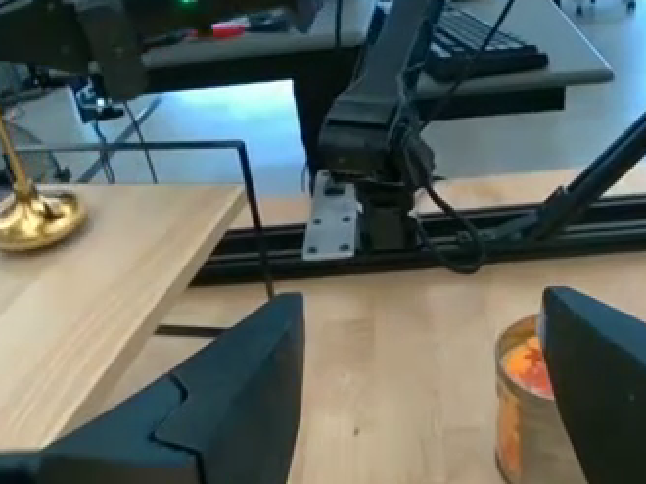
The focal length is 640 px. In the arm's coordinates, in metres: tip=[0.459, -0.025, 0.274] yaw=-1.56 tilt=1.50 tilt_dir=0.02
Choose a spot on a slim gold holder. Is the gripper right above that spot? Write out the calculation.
Slim gold holder: pixel (34, 220)
Going straight down, the gripper lands: below the picture
Error right in the picture ≈ -0.243 m
Error up in the picture ≈ 0.290 m
Picture right, in the arm's axes = (cos(yaw), sin(yaw)) = (cos(-1.56), sin(-1.56)) = (0.011, -1.000)
Picture up, in the arm's axes = (-sin(yaw), cos(yaw)) = (1.000, 0.011)
Move = error right · picture right + error up · picture up = -0.243 · (0.011, -1.000) + 0.290 · (1.000, 0.011) = (0.287, 0.246) m
New position = tip + move = (0.459, -0.025) + (0.287, 0.246) = (0.746, 0.221) m
Distance to move = √(0.287² + 0.246²) = 0.378 m
Lined up (within 0.02 m)? 0.378 ≥ 0.02, so no
